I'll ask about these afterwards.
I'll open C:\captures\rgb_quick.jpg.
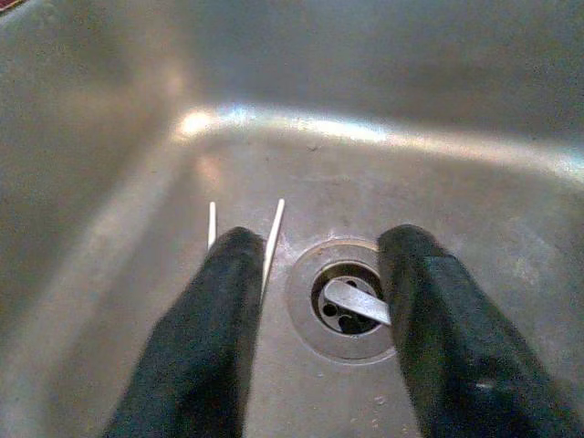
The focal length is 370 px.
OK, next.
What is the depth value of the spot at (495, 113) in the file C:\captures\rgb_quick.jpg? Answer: It's 25.4 centimetres away.
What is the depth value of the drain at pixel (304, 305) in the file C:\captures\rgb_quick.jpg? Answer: Somewhere near 24.1 centimetres.
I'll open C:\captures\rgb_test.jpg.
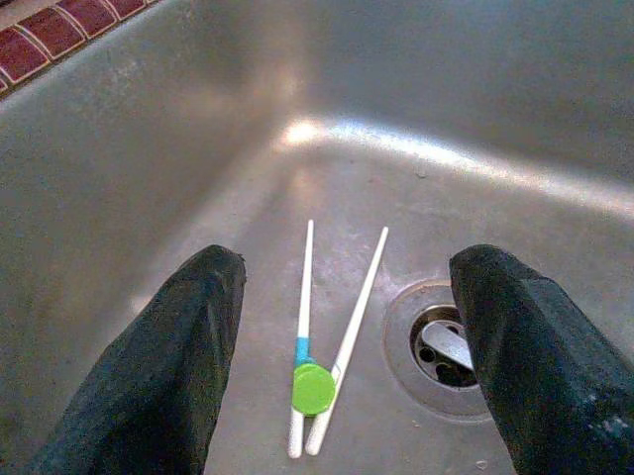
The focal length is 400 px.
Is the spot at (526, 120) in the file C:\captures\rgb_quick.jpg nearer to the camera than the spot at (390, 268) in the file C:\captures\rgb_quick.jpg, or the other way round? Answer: That's the spot at (390, 268) in the file C:\captures\rgb_quick.jpg.
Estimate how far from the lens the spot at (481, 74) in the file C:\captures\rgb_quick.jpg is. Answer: I'd say 23.6 centimetres.
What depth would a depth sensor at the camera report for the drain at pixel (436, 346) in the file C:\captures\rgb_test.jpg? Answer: Somewhere near 24.4 centimetres.
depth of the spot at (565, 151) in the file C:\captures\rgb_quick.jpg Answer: Around 25.3 centimetres.
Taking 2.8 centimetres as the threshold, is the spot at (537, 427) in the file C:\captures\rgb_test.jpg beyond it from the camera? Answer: yes
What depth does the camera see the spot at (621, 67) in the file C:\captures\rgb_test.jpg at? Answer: Close to 21.4 centimetres.
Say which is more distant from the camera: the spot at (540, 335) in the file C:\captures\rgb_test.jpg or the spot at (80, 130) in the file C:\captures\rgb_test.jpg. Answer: The spot at (80, 130) in the file C:\captures\rgb_test.jpg, by depth.
